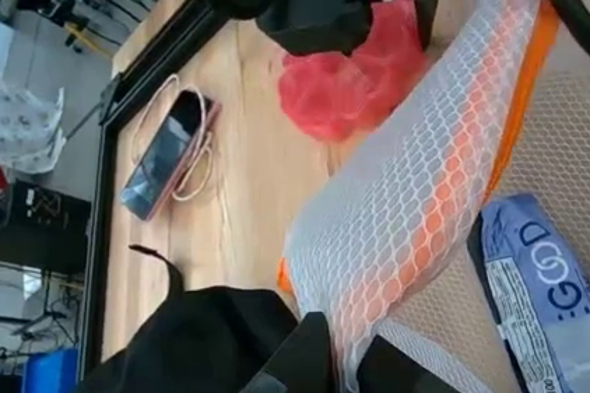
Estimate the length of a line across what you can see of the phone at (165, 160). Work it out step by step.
Real size: about 13.9 cm
Endpoints: (133, 213), (199, 105)
Size in the image = sqrt((199 - 133)^2 + (213 - 105)^2) = 127 px
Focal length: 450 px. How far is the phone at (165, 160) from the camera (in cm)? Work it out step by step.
Depth = focal length * real size / size in the image = 450 * 13.9 / 127 = 49.3 cm
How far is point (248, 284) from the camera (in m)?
0.384
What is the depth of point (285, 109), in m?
0.352
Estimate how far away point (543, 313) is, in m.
0.213
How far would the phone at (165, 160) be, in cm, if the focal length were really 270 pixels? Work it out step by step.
Depth = focal length * real size / size in the image = 270 * 13.9 / 127 = 29.6 cm
